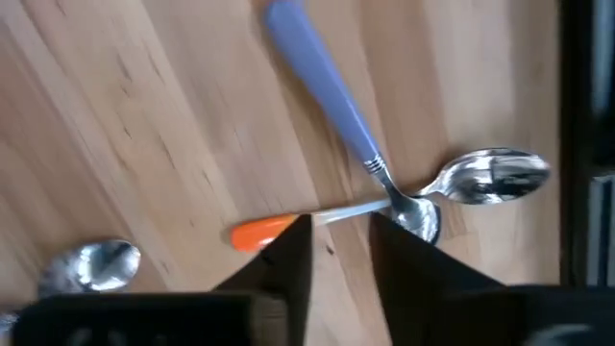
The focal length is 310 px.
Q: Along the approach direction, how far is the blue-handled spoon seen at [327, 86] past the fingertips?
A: 2.6 in
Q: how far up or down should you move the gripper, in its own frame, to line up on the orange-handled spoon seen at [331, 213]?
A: 1.3 in down
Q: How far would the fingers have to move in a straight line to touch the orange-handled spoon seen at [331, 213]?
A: 3.1 in
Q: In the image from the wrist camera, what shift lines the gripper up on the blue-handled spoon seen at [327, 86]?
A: 0.2 in left, 1.6 in up
